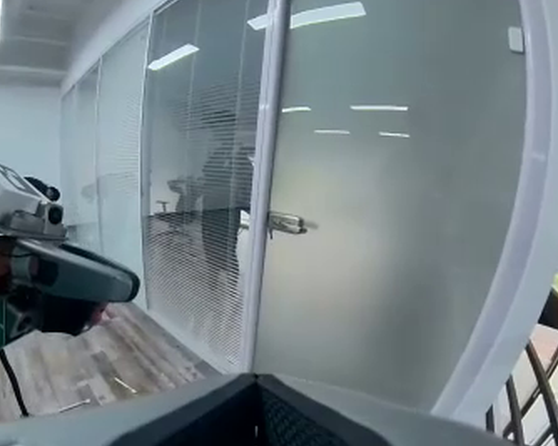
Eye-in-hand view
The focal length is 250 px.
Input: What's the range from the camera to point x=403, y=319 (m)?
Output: The camera is separated from point x=403, y=319 by 0.83 metres.
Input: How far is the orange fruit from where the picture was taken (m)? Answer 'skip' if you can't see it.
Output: skip
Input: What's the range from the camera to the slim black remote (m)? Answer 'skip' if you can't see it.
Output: skip
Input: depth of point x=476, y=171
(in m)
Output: From the viewpoint of this photo, point x=476, y=171 is 0.67 metres away.
